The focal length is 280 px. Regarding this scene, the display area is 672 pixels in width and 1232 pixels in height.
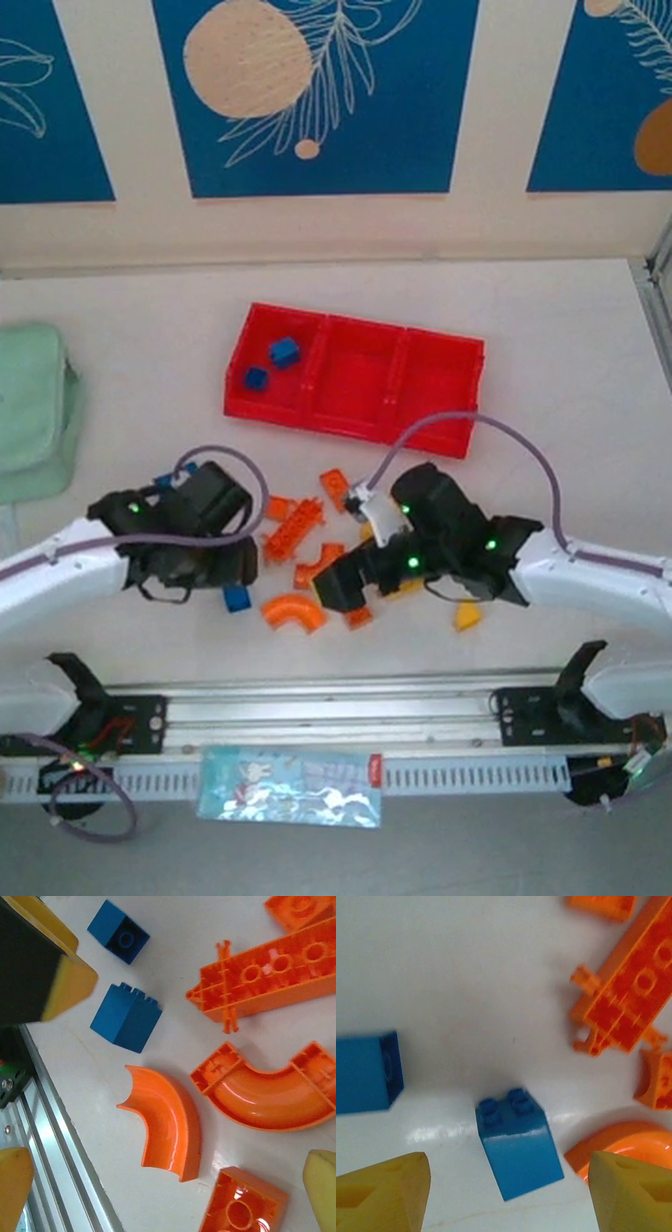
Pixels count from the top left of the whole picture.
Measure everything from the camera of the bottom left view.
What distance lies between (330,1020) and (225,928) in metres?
0.10

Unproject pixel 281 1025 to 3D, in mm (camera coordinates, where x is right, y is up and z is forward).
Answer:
(66, 22, 161)

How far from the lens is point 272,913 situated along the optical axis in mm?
163

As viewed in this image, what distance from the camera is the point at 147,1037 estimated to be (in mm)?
215

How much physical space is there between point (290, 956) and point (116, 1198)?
0.649ft

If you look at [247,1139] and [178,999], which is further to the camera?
[178,999]

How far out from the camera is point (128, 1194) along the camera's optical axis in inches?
7.76

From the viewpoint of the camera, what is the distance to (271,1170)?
0.15m

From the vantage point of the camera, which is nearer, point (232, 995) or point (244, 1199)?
point (244, 1199)

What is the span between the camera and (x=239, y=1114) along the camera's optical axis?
15.5 centimetres

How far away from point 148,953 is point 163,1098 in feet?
0.43

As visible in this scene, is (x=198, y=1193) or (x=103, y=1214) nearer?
(x=198, y=1193)

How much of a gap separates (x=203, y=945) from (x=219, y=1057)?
0.315 ft

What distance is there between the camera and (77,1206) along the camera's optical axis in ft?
0.73

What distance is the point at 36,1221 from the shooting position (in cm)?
24.8

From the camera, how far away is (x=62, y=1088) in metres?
0.27

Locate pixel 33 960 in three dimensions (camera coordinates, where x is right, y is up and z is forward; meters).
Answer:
(-0.056, 0.043, 0.113)
